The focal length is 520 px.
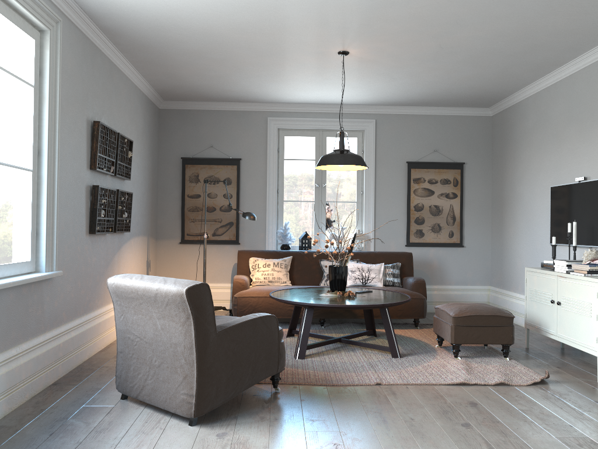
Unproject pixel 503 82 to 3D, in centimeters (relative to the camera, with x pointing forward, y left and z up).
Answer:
(571, -225, 153)

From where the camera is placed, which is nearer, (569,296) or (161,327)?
(161,327)

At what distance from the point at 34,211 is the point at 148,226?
9.51 feet

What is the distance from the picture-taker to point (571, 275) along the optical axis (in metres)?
4.15

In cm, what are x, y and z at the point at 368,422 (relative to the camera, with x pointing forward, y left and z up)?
(295, -39, -115)

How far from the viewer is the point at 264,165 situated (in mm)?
6883

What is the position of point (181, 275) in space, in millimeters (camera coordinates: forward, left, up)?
(6822, 1542, -717)

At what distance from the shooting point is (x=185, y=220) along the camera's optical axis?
680 cm

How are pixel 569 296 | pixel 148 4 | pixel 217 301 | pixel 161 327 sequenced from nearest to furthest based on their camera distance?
1. pixel 161 327
2. pixel 148 4
3. pixel 569 296
4. pixel 217 301

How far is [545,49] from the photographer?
468cm

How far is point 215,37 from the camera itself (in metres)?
4.47

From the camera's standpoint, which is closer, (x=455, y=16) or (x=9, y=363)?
(x=9, y=363)

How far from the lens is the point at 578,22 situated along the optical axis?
13.3 feet

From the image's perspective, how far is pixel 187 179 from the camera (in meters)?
6.80

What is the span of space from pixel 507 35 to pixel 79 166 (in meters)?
3.69

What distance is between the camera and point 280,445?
8.59 feet

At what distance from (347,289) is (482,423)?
7.80 ft

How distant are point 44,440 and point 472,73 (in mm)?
4952

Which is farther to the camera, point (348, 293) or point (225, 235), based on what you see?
point (225, 235)

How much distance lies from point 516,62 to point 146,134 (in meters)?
4.14

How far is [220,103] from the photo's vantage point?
681 centimetres

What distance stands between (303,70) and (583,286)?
129 inches

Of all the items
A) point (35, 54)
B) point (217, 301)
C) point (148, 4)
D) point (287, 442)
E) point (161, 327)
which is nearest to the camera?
point (287, 442)
